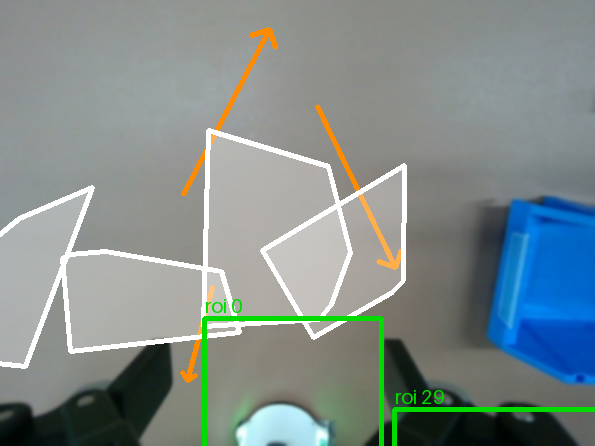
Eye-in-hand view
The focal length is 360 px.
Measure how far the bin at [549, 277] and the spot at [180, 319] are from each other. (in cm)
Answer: 66.2
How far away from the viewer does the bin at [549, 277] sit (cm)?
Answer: 60.7
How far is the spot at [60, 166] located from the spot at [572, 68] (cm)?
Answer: 83.0
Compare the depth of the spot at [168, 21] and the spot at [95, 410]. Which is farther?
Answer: spot at [168, 21]
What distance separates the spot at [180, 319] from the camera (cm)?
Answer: 68.3
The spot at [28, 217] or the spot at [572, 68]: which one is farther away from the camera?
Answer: spot at [28, 217]
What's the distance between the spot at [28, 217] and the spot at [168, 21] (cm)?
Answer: 42.8
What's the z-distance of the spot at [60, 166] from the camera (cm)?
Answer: 61.6
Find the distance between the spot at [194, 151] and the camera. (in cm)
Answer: 59.6
